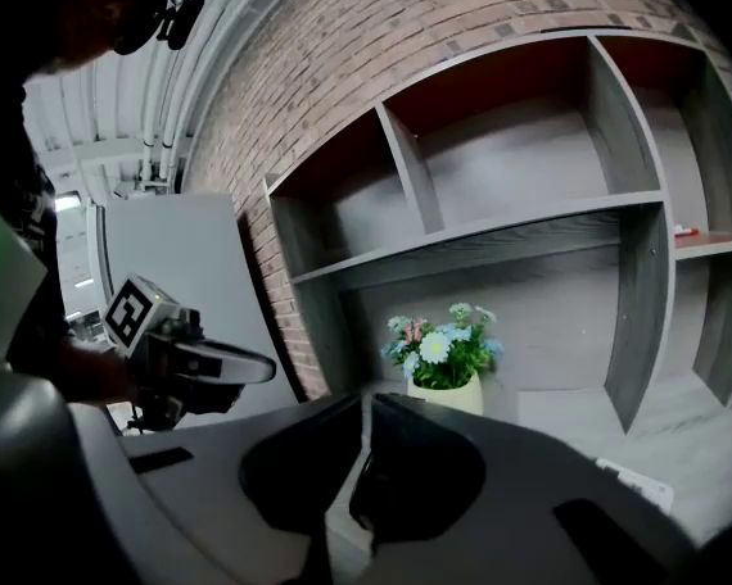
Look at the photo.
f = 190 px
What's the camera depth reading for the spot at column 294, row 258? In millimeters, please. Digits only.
438
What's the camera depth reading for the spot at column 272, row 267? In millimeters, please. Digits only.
738
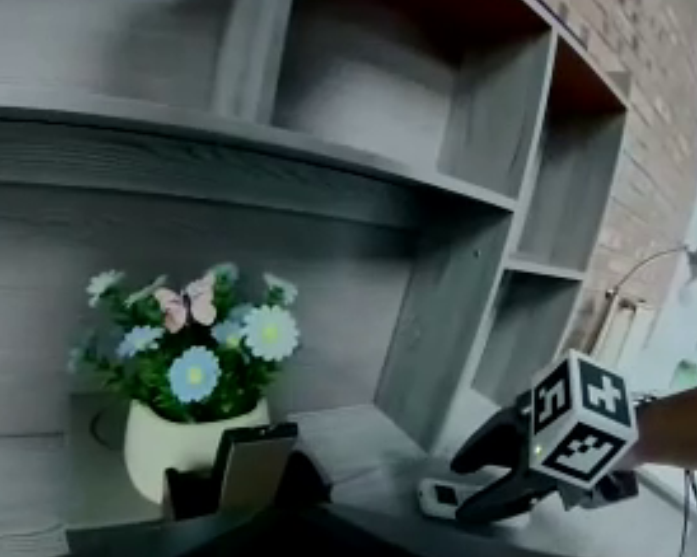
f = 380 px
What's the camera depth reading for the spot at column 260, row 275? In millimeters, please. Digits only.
430
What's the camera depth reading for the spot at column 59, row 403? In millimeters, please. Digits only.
332
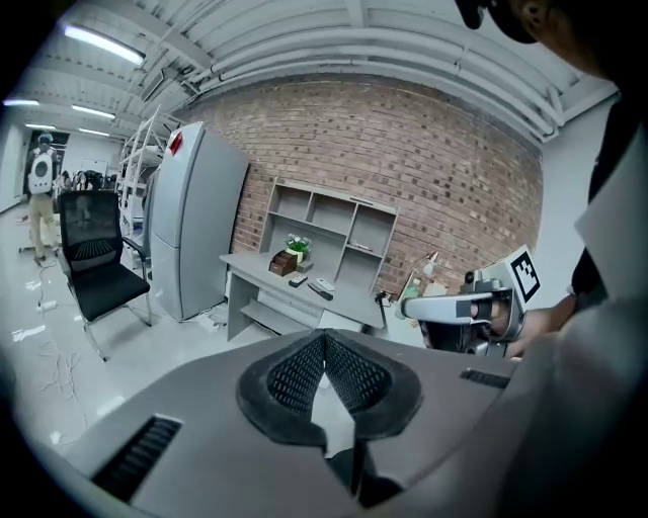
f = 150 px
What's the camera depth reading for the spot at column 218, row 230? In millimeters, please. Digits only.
1138
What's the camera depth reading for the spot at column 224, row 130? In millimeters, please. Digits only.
1274
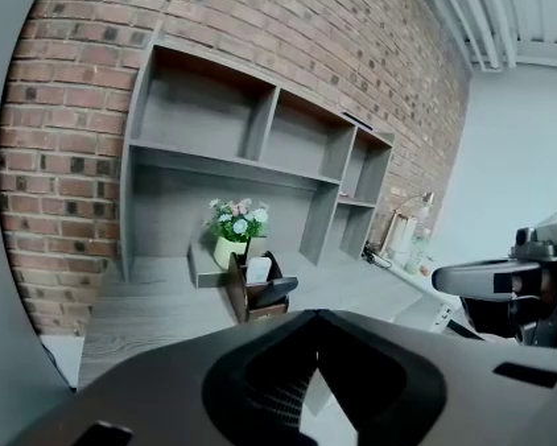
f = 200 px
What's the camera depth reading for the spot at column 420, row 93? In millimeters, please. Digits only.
889
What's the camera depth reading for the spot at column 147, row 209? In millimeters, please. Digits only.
546
